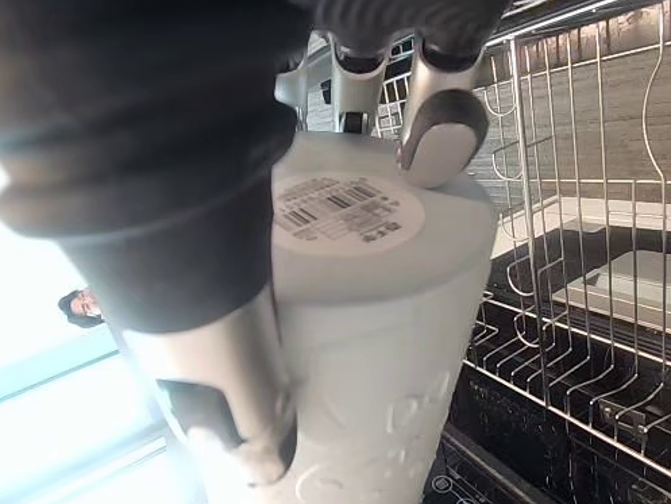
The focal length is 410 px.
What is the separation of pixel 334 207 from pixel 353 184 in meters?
0.016

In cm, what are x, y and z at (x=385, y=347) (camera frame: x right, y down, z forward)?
(1.1, 2.1, 9.0)

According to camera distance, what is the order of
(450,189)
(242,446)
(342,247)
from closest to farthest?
(242,446) → (342,247) → (450,189)

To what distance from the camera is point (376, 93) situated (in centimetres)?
15.6

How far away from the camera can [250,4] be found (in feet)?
0.162

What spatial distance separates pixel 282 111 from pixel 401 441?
9.1 cm

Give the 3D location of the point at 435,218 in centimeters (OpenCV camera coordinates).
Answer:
(2.6, -0.9, 11.0)

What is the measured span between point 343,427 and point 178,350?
2.07 inches

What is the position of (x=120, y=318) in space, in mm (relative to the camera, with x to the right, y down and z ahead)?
(-33, 10, 60)

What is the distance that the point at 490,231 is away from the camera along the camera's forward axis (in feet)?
0.345

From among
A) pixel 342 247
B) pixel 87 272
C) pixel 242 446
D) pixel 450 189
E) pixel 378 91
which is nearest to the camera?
pixel 87 272

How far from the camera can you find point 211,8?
4.6 cm

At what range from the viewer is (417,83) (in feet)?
0.352

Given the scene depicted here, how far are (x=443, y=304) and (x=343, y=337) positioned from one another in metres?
0.024

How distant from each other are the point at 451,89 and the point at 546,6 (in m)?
0.237

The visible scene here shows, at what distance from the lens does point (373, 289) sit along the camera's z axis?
8.6 centimetres

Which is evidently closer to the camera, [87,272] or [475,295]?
[87,272]

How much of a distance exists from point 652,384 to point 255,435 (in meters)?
0.373

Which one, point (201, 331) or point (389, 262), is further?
point (389, 262)

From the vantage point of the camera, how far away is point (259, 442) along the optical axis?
7.8 centimetres

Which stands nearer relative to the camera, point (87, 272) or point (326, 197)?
point (87, 272)

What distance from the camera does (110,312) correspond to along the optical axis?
0.199 ft

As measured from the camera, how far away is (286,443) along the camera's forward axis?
3.40 inches
